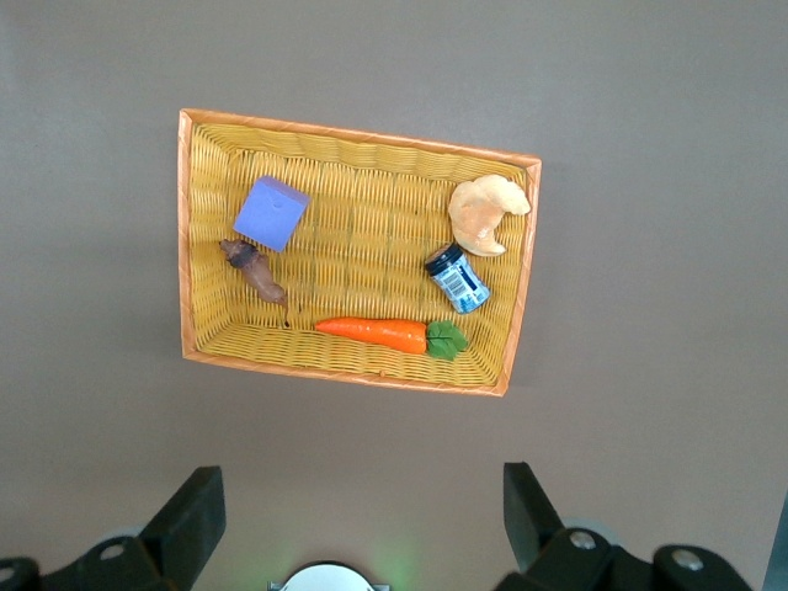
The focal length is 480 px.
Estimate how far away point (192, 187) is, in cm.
51.8
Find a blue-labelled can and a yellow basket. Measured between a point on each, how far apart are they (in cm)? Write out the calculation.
Blue-labelled can: pixel (450, 270), depth ≈ 56.1 cm
Yellow basket: pixel (376, 218), depth ≈ 58.7 cm
Offset in the image plane ≈ 10.9 cm
Depth offset = 58.7 - 56.1 = 2.6 cm
Straight-line distance = √(offset in the image plane² + depth offset²) = √(10.9² + 2.6²) = 11.2 cm
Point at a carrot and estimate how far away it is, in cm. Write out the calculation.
Position in the image: (438, 339)
Edge pixels: (328, 320), (467, 344)
Size in the image = √((467 - 328)² + (344 - 320)²) = 141 px
Physical size ≈ 17.8 cm
Distance from the camera = focal length × physical size / size in the image = 480 × 17.8 / 141 = 60.6 cm
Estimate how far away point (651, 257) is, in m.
0.607
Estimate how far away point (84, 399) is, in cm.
63.4
